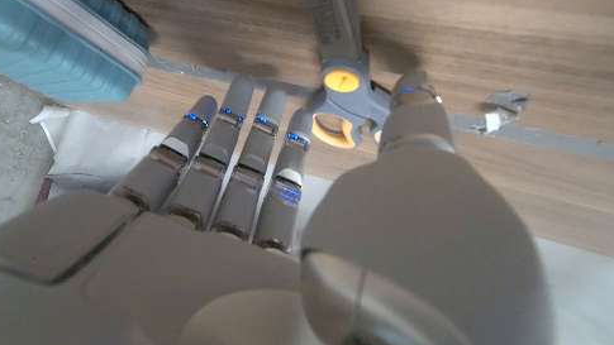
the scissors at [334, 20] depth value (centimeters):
10.9
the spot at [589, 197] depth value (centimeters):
24.5
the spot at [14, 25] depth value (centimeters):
10.5
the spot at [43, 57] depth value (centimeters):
11.7
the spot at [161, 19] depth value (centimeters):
15.0
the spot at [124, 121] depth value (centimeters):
46.7
